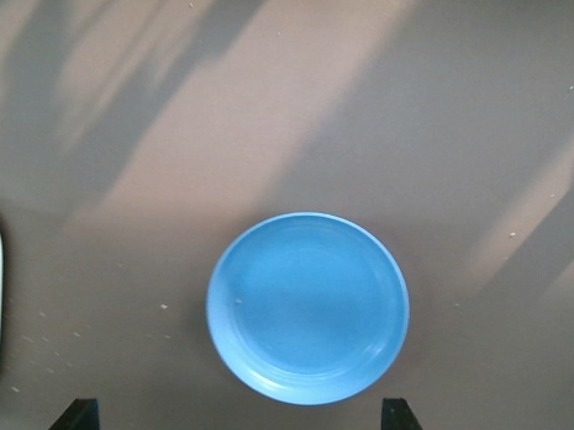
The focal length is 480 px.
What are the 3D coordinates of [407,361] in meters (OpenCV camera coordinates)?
(0.127, 0.155, 0.503)

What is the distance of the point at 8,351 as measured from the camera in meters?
0.513

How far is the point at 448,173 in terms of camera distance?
18.84 inches

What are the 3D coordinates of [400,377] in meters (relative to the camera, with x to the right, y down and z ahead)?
(0.120, 0.173, 0.506)

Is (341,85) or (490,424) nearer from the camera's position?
(341,85)

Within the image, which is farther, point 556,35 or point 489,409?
point 489,409

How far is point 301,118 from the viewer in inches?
18.72

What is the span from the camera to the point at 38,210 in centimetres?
49.3

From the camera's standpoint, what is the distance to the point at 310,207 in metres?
0.486

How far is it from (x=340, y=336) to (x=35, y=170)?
0.361 m

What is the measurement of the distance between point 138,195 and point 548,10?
434mm

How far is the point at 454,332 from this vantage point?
498 mm

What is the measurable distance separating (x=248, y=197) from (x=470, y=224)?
22.5 cm

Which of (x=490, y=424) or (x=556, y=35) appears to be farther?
(x=490, y=424)

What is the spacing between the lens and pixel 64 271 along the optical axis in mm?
501

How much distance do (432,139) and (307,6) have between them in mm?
176

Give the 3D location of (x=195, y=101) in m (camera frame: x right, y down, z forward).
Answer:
(-0.091, -0.113, 0.476)

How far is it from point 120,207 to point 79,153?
69mm

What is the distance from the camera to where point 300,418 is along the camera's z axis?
20.27 inches

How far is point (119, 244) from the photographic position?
496 millimetres

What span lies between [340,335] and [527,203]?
229mm
